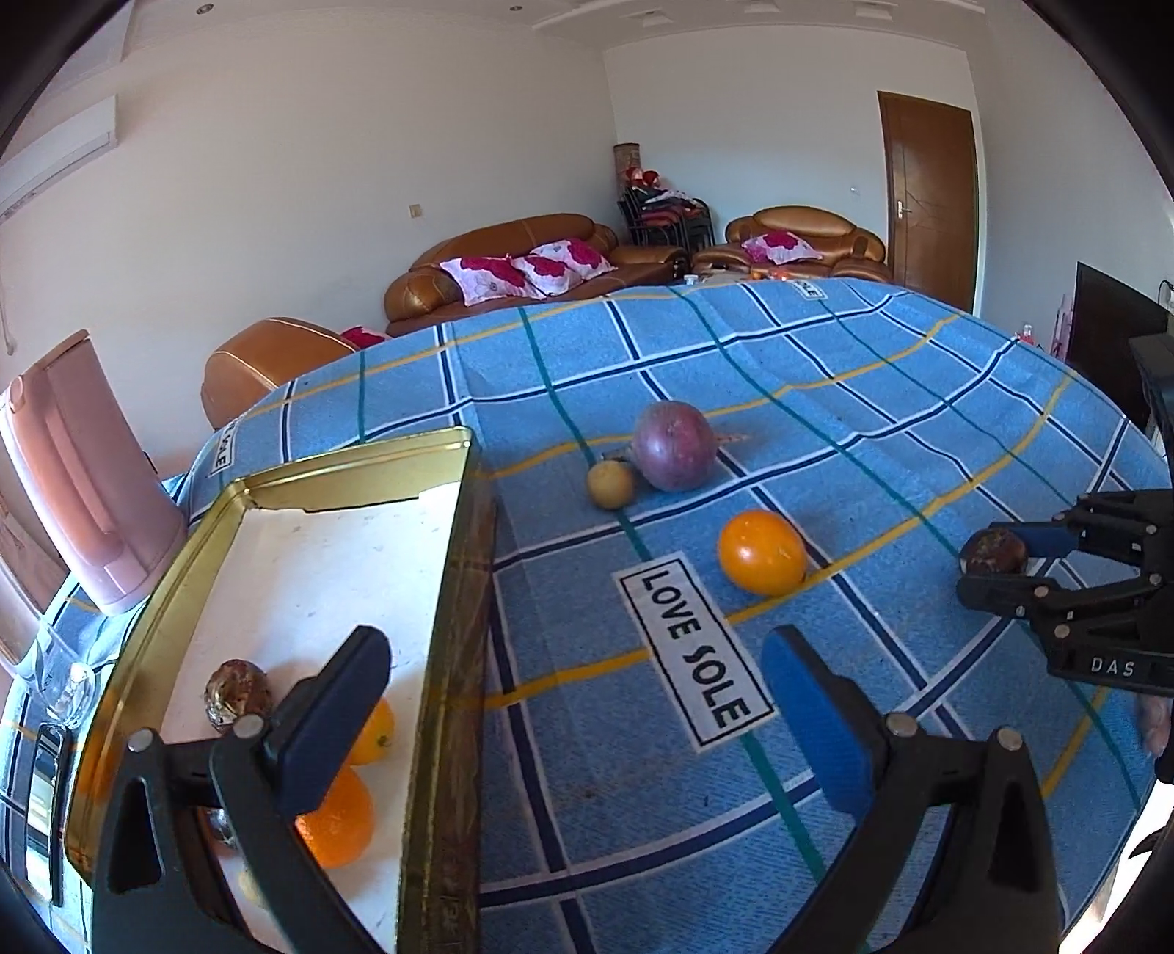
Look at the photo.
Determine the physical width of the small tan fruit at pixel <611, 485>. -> about 27 mm
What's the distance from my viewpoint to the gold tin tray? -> about 154 mm
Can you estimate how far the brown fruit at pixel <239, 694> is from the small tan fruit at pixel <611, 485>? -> about 216 mm
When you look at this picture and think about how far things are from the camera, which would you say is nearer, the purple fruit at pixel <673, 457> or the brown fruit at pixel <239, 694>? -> the brown fruit
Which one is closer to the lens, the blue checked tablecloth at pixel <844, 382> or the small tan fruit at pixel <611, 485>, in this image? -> the small tan fruit
